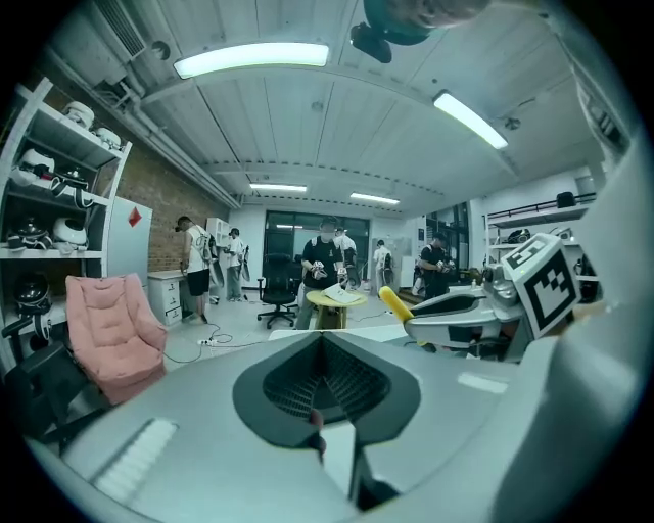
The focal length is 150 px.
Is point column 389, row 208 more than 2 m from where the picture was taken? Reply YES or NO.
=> YES
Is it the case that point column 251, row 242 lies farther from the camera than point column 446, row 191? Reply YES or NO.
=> YES
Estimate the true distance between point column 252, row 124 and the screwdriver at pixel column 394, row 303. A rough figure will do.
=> 2.7 m
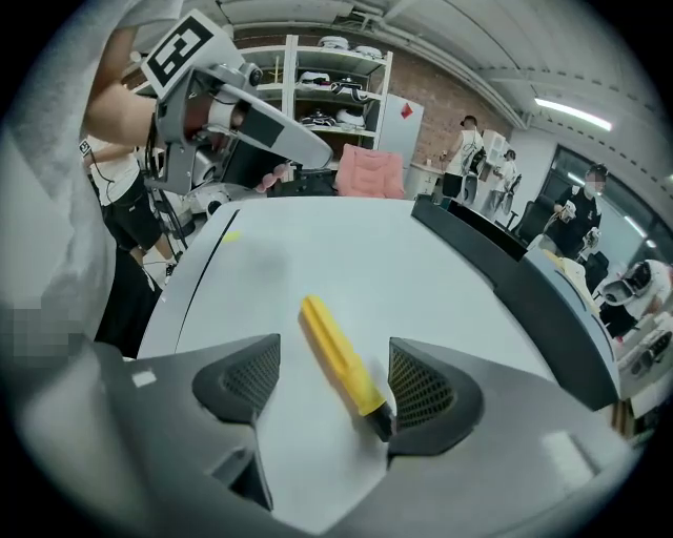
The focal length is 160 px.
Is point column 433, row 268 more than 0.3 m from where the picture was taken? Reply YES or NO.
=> NO
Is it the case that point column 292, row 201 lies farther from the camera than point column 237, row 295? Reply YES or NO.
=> YES
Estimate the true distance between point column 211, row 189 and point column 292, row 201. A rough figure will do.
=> 2.0 m
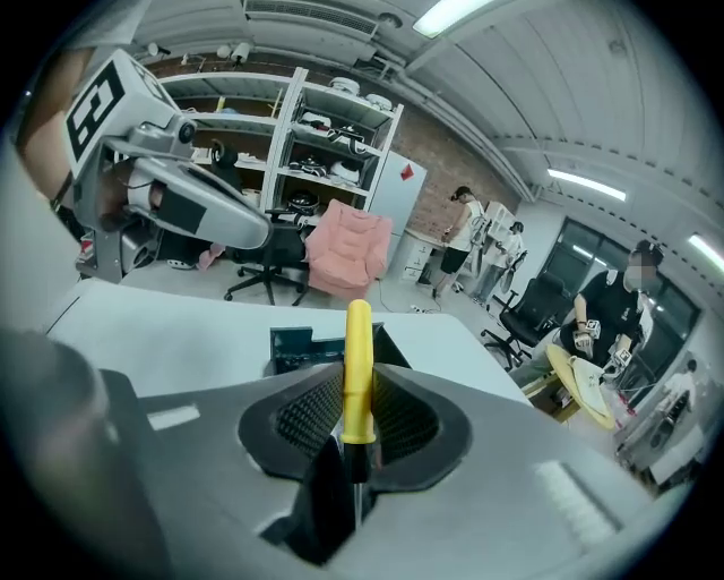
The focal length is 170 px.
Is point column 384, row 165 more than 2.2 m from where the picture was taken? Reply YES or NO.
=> NO
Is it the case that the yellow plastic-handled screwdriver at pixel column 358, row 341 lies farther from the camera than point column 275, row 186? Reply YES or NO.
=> NO
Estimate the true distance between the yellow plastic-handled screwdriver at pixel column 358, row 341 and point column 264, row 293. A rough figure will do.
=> 1.6 m
